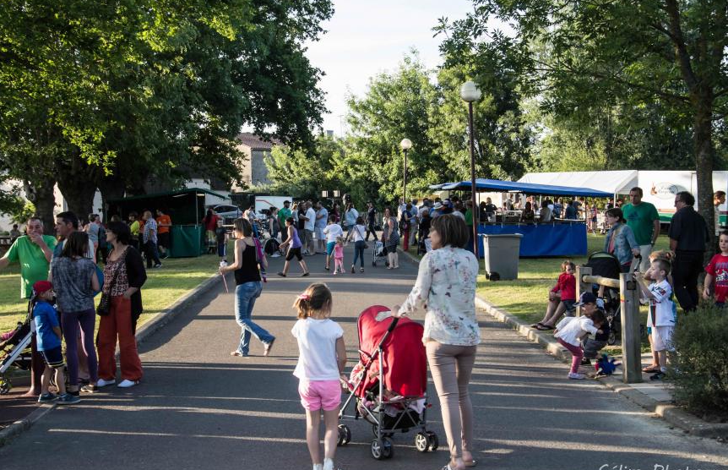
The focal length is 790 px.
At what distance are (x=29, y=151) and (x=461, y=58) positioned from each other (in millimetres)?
19942

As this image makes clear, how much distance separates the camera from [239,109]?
33.5 m

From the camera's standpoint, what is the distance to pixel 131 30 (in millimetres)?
15389

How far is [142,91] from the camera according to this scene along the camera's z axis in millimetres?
27390

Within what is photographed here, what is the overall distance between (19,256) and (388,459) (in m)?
4.94

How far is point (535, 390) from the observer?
8.15 metres

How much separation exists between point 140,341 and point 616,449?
7.42m

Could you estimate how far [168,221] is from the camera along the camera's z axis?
2818 cm

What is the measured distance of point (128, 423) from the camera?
6.97m

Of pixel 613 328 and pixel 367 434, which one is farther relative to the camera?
pixel 613 328

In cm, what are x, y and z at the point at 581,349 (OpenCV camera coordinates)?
(238, 125, 870)

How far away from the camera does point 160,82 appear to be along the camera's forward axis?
2823 centimetres

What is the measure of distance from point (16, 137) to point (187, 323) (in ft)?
64.5

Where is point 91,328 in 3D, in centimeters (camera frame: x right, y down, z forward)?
(-284, 97, 829)

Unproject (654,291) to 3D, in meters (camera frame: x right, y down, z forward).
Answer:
(3.10, 0.60, 8.48)

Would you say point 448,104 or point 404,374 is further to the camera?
point 448,104

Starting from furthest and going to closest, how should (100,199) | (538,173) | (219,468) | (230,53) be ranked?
(100,199) → (538,173) → (230,53) → (219,468)

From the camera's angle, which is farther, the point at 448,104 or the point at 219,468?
the point at 448,104

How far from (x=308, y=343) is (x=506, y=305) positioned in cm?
926

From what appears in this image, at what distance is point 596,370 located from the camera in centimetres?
873

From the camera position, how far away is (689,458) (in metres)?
5.73

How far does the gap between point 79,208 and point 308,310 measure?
31.8 meters

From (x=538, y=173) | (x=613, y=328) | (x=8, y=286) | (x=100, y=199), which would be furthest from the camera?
(x=100, y=199)
